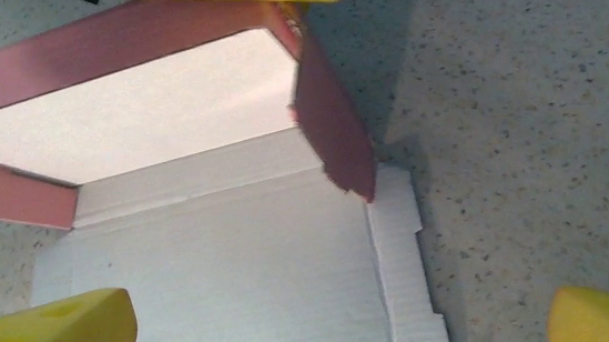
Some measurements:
Question: What is the depth gap between the gripper fingertips and the paper box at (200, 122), along the approach direction only (inches)?
Answer: 5.6 inches

Question: is it lined up with the paper box within 2 inches or not
(Y/N)
Answer: N

